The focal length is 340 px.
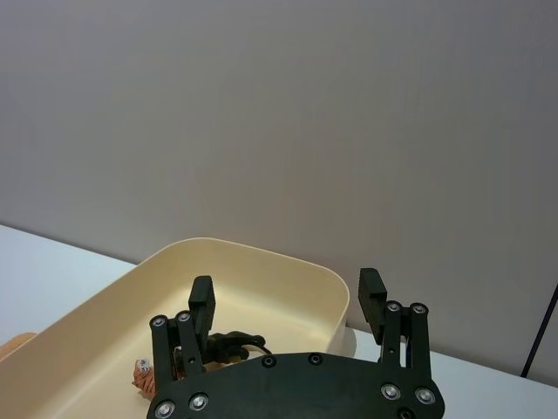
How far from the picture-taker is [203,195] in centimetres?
41.7

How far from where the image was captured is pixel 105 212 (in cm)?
52.6

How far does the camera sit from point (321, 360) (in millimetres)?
114

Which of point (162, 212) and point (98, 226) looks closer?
point (162, 212)

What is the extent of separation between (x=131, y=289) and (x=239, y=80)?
262 millimetres

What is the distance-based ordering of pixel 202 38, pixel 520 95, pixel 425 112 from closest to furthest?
pixel 520 95
pixel 425 112
pixel 202 38

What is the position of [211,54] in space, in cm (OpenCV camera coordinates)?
(-6.3, -14.7, 32.5)

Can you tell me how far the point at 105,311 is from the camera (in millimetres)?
371

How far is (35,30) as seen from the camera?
41.2 centimetres

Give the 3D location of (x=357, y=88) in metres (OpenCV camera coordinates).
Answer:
(0.065, -0.099, 0.281)

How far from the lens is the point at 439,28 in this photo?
0.238 metres

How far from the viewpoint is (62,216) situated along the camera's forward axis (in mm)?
587

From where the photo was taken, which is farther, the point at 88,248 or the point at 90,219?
the point at 88,248

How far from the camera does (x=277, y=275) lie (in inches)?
16.21

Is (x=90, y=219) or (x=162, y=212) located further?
(x=90, y=219)

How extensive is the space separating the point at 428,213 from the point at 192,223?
28.7 centimetres

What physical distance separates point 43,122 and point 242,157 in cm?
33.2

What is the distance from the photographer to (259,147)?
1.147 ft

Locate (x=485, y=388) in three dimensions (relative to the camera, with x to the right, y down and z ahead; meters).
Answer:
(0.198, 0.171, 0.325)

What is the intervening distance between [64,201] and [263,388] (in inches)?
22.80

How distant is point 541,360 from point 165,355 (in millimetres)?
355

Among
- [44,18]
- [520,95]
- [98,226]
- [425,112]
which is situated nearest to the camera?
[520,95]

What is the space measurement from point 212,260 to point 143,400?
17.4 cm
